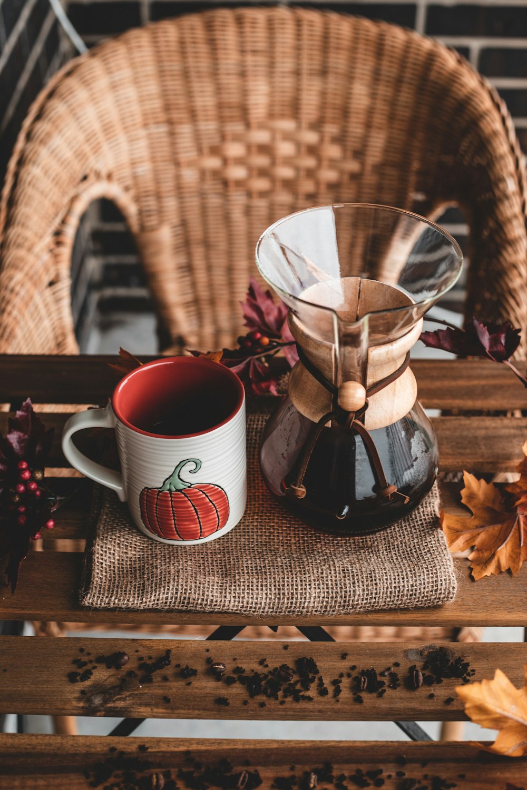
- The ceramic mug at <178, 454>: more than 18 inches from the lens or not?
- yes
- In terms of distance from the camera, does point <149, 488> exceed the red leaf sprig at <259, 341>?
- no
- Tell me the distance between the camera and the burlap cloth. Give it in inches.
- Somewhere near 29.8 inches.
- Estimate depth: the glass coffee pot. Give it in inches.
- Looks like 27.2 inches.
- how about point <353, 447>, is it farther than 50 inches from the camera
- no
- Depth of point <53, 130> from the viewer, in inches?
- The depth is 46.1 inches.
- How far off is point <236, 572> from whoever took this picture, in inches?
- I'd say 29.5 inches.
